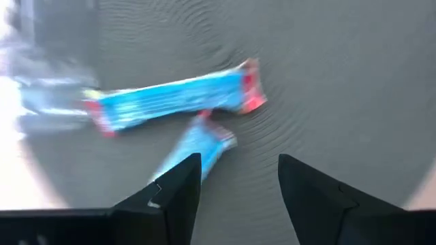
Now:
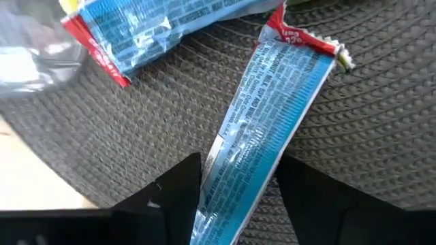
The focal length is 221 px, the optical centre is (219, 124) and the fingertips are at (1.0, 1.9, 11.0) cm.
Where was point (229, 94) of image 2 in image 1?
[168, 151]
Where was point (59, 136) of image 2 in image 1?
[63, 161]
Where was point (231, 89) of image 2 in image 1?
[169, 148]
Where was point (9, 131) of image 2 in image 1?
[31, 155]
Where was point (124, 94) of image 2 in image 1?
[109, 141]
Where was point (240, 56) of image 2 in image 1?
[175, 134]
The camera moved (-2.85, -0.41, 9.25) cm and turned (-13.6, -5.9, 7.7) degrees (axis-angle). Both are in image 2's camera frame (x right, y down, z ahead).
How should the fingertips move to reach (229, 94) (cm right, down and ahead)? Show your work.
Match in image 1: (168, 151)
Lens distortion: small
Corrected for the turn = (168, 151) rotated by (13.6, 5.9, -7.7) degrees = (192, 103)
Shift in x = 192 - 229 = -37 px
Pixels from centre = 192 - 219 = -27 px
Depth = (focal length * move right - pixels from centre * move ahead) / shift = (221 * (-2.85) - (-27) * 9.25) / (-37) = (-629.85 - (-249.75)) / (-37) = -380.1 / (-37) = 10.3 cm
Right of the camera = (x - centre x) * depth / focal length = (229 - 219) * 10.3 / 221 = 0.5 cm
Down from the camera = (y - centre y) * depth / focal length = (94 - 124) * 10.3 / 221 = -1.4 cm
From the fingertips = (right, down, depth) - fingertips = (0.5, -1.4, 10.3) - (1.0, 1.9, 11.0) = (-0.5, -3.3, -0.7) cm
Between the fingers? no
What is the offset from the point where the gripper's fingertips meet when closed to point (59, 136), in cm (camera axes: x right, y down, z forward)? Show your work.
Match in image 1: (63, 161)
Lens distortion: small
Corrected for the turn = (63, 161) rotated by (13.6, 5.9, -7.7) degrees = (100, 125)
Shift in x = 100 - 59 = 41 px
Pixels from centre = 100 - 219 = -119 px
Depth = (focal length * move right - pixels from centre * move ahead) / shift = (221 * (-2.85) - (-119) * 9.25) / 41 = (-629.85 - (-1100.75)) / 41 = 470.9 / 41 = 11.5 cm
Right of the camera = (x - centre x) * depth / focal length = (59 - 219) * 11.5 / 221 = -8.3 cm
Down from the camera = (y - centre y) * depth / focal length = (136 - 124) * 11.5 / 221 = 0.6 cm
From the fingertips = (right, down, depth) - fingertips = (-8.3, 0.6, 11.5) - (1.0, 1.9, 11.0) = (-9.3, -1.3, 0.5) cm
Between the fingers? no
